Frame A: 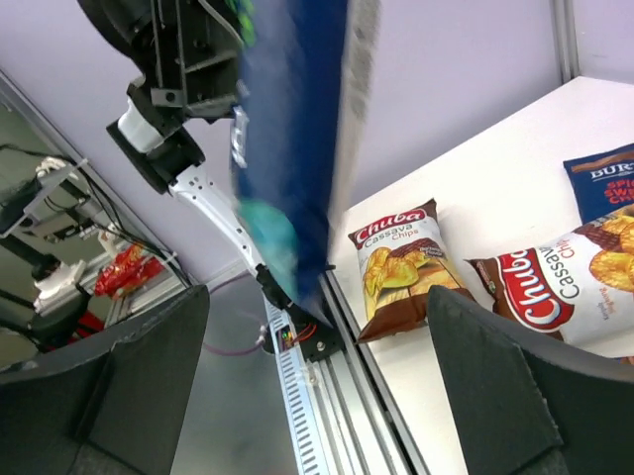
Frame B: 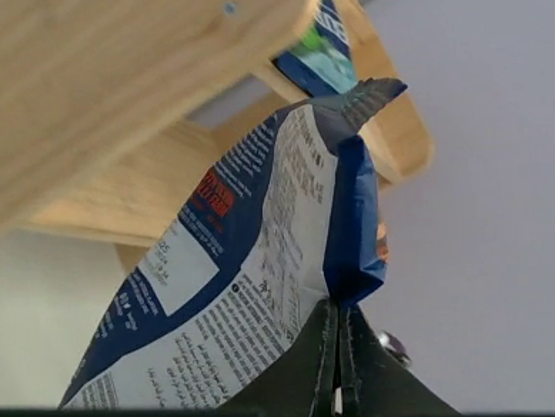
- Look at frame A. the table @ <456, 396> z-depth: 12 cm
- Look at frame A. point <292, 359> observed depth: 63 cm
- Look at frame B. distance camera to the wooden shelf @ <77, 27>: 41 cm
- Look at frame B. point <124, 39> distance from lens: 39 cm
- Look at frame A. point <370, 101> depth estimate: 83 cm
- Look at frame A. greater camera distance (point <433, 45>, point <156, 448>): Point <433, 45>
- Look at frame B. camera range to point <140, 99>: 38 cm
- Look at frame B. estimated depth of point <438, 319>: 80 cm
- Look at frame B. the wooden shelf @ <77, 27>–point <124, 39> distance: 4 cm
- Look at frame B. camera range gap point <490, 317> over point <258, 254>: 60 cm
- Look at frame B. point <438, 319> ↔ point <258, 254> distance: 69 cm
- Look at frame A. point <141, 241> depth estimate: 85 cm
